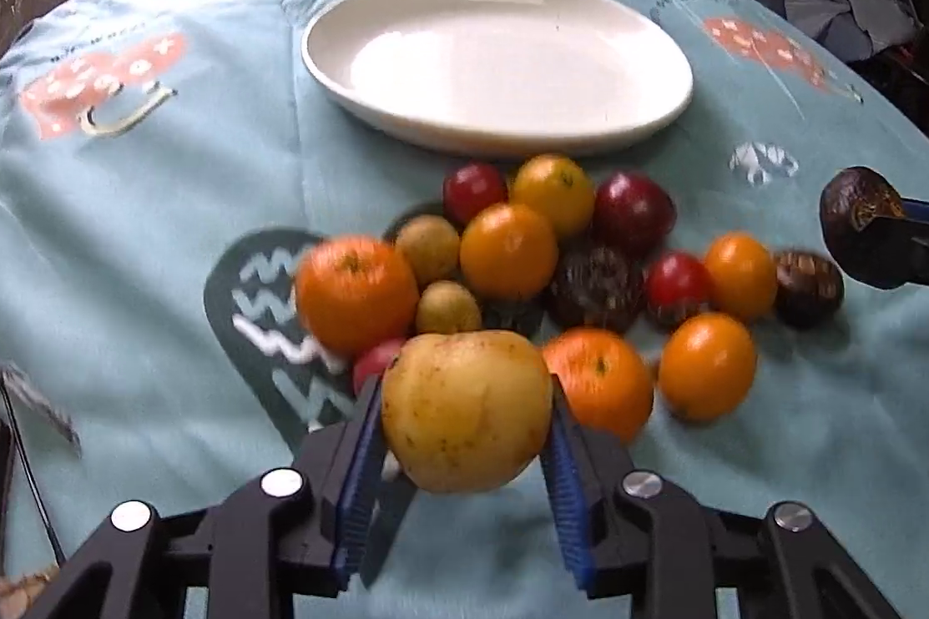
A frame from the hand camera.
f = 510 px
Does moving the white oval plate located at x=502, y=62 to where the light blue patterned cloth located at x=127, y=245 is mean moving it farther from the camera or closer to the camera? closer
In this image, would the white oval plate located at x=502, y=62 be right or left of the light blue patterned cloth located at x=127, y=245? right
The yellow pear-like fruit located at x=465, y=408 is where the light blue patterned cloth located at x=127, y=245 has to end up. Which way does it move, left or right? right
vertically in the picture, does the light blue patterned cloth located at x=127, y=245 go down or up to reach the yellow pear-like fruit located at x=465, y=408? down
